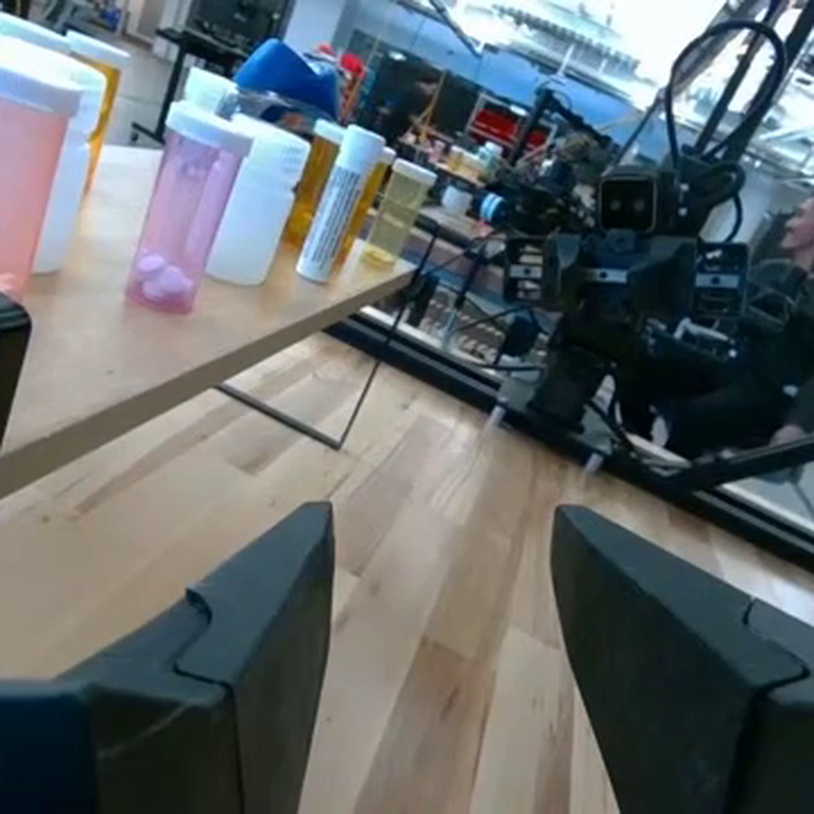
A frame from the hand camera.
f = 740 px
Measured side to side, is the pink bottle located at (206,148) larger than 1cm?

Yes.

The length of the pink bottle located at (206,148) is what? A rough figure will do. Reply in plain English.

Maybe 6cm.

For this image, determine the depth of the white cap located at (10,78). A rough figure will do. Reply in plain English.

About 15cm from the camera.

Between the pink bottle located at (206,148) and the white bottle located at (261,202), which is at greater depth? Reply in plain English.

That's the white bottle.

